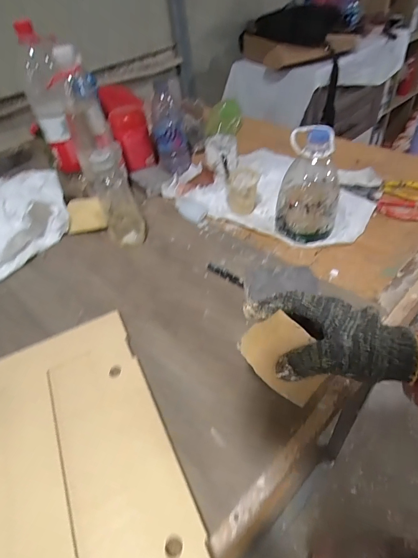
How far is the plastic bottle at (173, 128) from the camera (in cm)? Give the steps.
Edge pixels: (155, 81), (180, 175)
Actual size ≈ 22.2 cm
Size in pixels = √((180 - 155)² + (175 - 81)²) = 97 px
Focal length ≈ 330 px
Depth = focal length · actual size / size in pixels = 330 · 22.2 / 97 = 75.5 cm
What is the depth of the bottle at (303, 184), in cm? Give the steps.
Edge pixels: (323, 124), (299, 242)
Actual size ≈ 19.7 cm
Size in pixels = √((323 - 299)² + (242 - 124)²) = 120 px
Depth = focal length · actual size / size in pixels = 330 · 19.7 / 120 = 54.2 cm
